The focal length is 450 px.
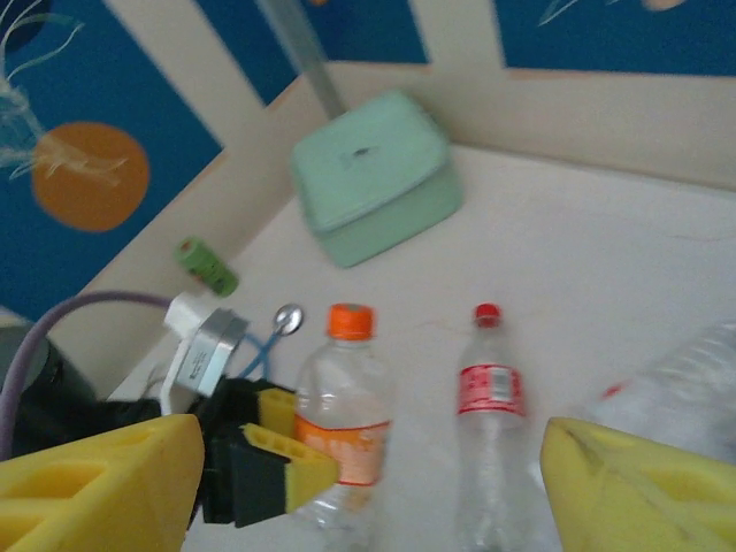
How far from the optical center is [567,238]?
562 millimetres

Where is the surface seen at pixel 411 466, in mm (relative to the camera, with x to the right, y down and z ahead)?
(48, 200, 474)

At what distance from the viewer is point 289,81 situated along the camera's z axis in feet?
2.768

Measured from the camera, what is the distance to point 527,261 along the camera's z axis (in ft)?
1.851

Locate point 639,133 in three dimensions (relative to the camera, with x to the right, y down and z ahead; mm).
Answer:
(336, -174, 549)

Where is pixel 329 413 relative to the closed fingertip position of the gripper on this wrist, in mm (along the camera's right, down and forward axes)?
(-24, 52, 189)

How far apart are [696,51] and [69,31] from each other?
740mm

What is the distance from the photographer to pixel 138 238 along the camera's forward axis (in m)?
0.745

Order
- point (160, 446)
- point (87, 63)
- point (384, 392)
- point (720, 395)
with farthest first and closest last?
1. point (87, 63)
2. point (720, 395)
3. point (384, 392)
4. point (160, 446)

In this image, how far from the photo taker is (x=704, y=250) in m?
0.484

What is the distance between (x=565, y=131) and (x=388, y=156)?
24.7cm

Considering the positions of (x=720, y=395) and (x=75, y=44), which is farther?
(x=75, y=44)

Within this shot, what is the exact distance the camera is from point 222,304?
754 mm

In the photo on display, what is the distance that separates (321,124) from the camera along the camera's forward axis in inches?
36.48

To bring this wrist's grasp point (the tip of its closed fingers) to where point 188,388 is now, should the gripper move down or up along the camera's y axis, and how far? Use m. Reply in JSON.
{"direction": "down", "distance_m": 0.034}

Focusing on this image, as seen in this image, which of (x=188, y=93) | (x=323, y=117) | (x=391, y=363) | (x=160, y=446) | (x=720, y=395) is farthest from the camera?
(x=323, y=117)

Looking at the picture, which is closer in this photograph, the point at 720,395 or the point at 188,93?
the point at 720,395

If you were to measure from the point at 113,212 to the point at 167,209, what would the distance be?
0.085 m

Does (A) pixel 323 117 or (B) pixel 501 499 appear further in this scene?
(A) pixel 323 117

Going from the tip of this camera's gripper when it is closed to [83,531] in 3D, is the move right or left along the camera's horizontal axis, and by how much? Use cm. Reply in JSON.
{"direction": "left", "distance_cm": 3.8}

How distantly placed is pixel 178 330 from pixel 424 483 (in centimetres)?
30.7

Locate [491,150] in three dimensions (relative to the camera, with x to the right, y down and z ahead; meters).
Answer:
(0.204, -0.204, 0.730)

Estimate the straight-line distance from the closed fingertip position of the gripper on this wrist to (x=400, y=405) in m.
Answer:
0.443

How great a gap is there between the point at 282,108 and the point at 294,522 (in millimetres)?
695

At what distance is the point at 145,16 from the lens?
64.7 cm

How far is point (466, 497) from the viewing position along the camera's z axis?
394 mm

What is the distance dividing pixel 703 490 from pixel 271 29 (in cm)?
88.1
